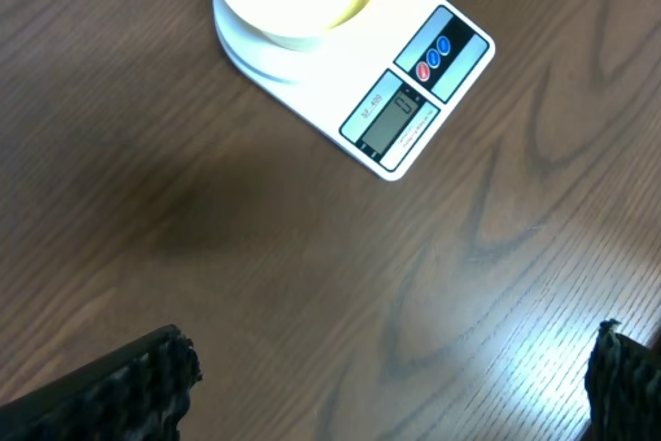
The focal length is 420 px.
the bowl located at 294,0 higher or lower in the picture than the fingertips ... higher
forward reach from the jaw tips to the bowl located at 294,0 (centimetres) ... 28.2
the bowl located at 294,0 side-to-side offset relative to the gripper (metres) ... left: 0.076
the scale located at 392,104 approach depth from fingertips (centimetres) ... 27.2
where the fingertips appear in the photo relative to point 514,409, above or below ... above
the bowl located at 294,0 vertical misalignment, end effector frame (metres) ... up: 0.074
